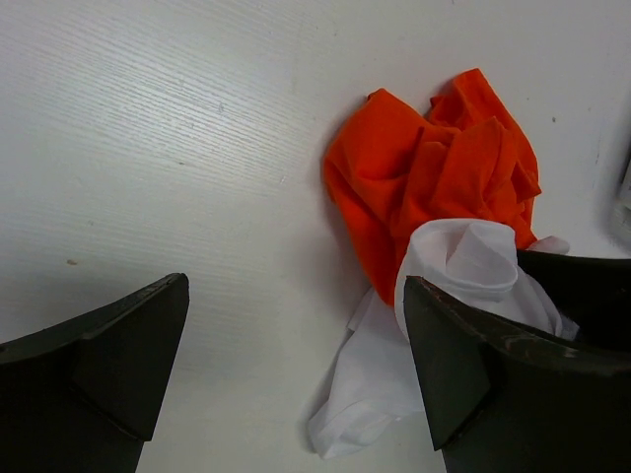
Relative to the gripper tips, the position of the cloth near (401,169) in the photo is higher.
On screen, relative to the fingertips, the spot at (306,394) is lower.
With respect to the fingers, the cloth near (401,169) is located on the right.
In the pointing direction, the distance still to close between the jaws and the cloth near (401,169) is 16 cm.
